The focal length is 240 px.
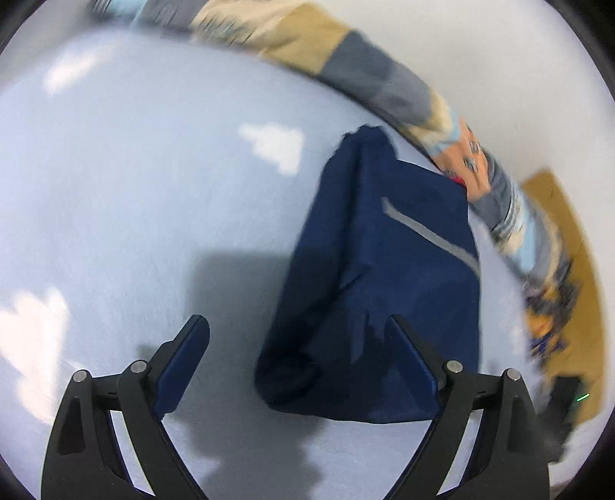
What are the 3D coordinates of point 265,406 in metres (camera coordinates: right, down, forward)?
(-0.020, 0.101, 0.129)

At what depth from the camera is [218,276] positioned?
15.3 cm

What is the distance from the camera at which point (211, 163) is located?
18.8 centimetres

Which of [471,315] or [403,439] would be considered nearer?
[403,439]

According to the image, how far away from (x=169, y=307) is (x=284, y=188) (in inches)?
5.60

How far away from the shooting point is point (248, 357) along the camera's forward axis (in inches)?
5.50

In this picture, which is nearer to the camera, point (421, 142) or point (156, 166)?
point (156, 166)

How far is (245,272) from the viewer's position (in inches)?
6.44

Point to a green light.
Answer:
[583,397]

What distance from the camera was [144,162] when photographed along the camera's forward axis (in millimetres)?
159

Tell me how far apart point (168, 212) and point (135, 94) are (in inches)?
7.09

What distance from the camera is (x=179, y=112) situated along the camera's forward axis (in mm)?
197

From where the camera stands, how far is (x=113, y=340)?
0.104m

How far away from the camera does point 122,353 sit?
104 millimetres

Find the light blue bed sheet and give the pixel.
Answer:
(134,230)

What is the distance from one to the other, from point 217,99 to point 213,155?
4.05 inches

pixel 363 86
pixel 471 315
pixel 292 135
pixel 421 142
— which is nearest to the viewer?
pixel 471 315

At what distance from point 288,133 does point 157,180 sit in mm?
163

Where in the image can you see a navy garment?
(384, 269)

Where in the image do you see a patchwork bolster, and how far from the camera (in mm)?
(365, 73), 322 mm

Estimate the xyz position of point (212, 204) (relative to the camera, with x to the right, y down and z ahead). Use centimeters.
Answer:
(-6.4, -3.7, 17.3)
